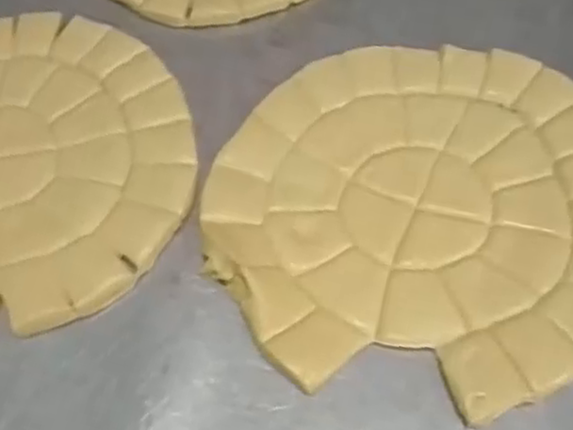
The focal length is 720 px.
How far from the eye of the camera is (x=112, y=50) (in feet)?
1.99

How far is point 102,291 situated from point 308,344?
14.7 centimetres

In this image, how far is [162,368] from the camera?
47.9 centimetres

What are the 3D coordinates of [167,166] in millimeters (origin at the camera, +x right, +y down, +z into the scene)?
(-92, -38, 549)

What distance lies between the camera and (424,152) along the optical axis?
56.5cm

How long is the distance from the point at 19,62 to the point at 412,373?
0.41m

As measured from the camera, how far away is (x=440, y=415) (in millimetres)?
464

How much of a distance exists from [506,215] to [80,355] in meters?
0.32

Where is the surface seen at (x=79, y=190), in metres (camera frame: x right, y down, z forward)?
(-0.158, -0.018, 0.539)

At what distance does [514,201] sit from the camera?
0.54 m

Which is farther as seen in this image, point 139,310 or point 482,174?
point 482,174

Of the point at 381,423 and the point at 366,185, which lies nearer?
the point at 381,423

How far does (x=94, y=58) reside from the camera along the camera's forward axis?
603 millimetres

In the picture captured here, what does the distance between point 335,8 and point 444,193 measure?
21.5cm

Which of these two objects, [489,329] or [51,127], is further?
[51,127]

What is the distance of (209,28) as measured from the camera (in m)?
0.63

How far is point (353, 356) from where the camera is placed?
484mm

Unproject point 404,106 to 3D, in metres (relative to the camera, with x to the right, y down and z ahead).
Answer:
(0.097, -0.090, 0.589)

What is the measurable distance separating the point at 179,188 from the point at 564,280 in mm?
283

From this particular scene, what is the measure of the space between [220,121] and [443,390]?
263 mm

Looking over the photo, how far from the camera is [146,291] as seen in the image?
1.648 feet
